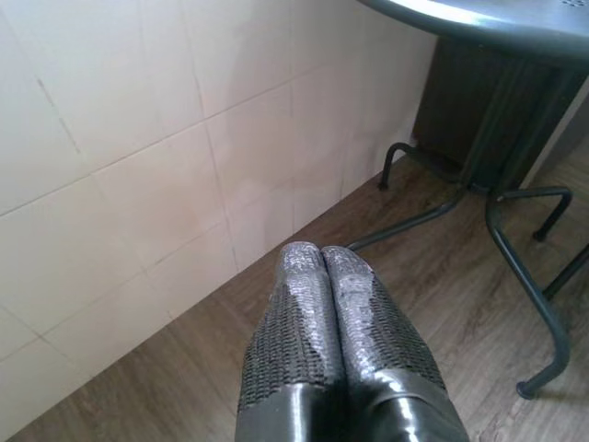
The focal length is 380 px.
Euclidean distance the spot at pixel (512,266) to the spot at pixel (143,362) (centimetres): 77.4
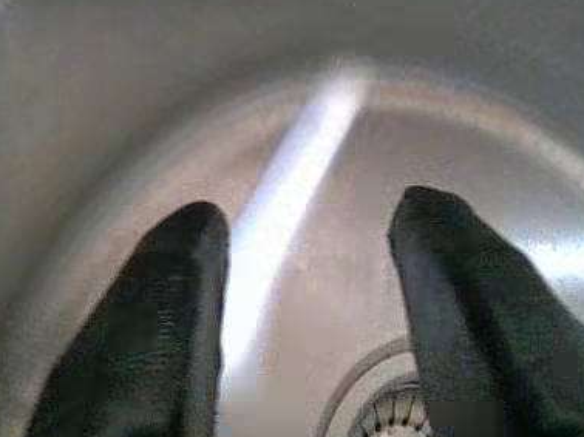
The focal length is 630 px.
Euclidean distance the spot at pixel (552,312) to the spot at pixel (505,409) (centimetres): 1.2
